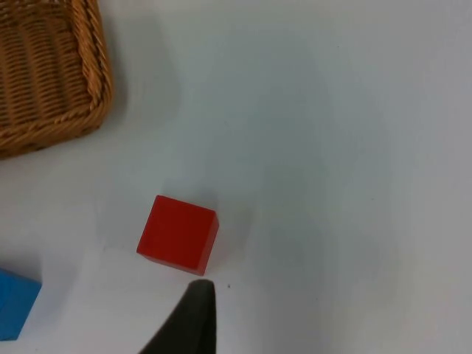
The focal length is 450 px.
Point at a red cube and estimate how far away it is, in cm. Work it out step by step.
Pixel: (178, 234)
Edge pixels: (169, 265), (189, 203)
Size in the image = sqrt((189 - 169)**2 + (265 - 203)**2) = 65 px
Real size ~ 5.1 cm
Distance = focal length * real size / size in the image = 450 * 5.1 / 65 = 35.3 cm
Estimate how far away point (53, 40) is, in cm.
44.4
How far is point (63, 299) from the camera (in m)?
0.381
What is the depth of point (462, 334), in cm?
36.7
